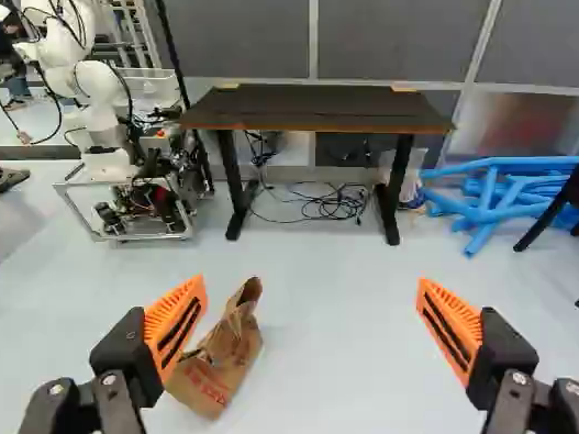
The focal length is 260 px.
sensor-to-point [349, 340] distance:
0.99 meters
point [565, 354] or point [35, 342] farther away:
point [35, 342]
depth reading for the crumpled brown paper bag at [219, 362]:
0.78 meters
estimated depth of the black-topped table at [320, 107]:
1.19 meters
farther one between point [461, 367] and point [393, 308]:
point [393, 308]
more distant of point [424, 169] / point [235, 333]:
point [424, 169]
